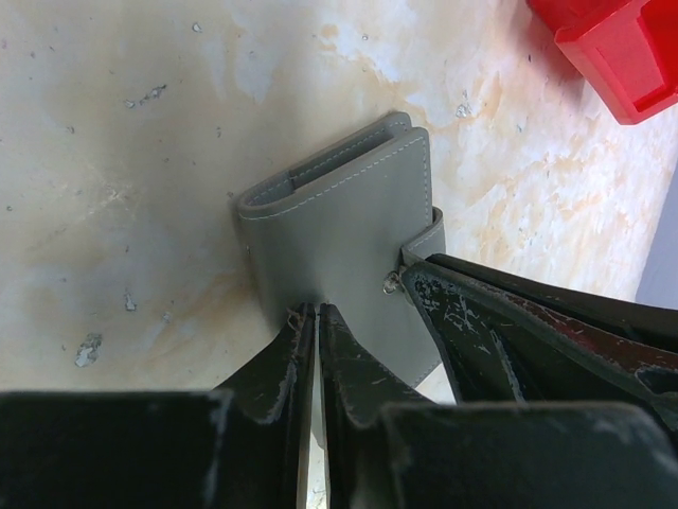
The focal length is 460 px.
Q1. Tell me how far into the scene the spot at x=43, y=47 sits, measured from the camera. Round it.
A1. Seen from the camera, the spot at x=43, y=47 lies at a depth of 4in.

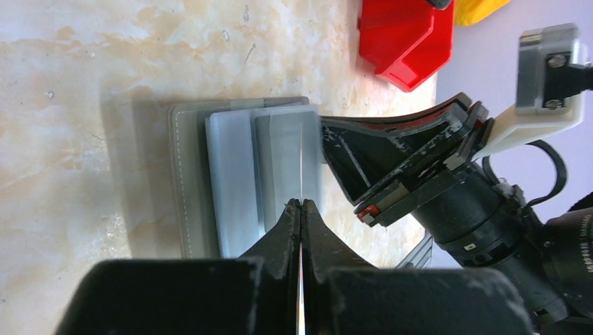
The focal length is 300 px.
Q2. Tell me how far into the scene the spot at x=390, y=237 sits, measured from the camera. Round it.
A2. Seen from the camera, the spot at x=390, y=237 lies at a depth of 20in.

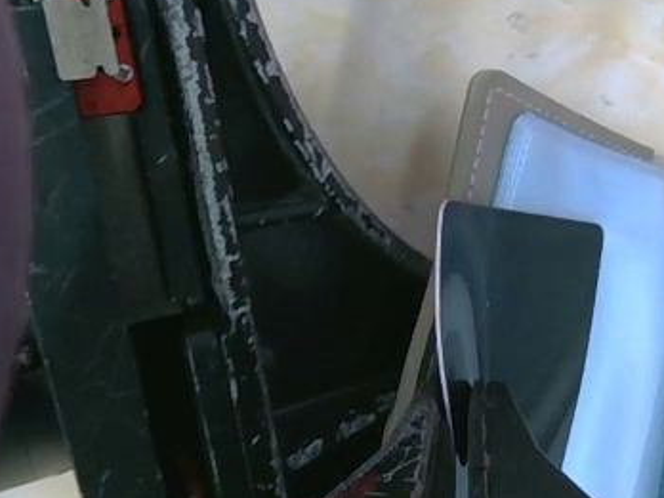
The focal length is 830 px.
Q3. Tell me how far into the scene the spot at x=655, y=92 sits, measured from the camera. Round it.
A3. Seen from the camera, the spot at x=655, y=92 lies at a depth of 8in.

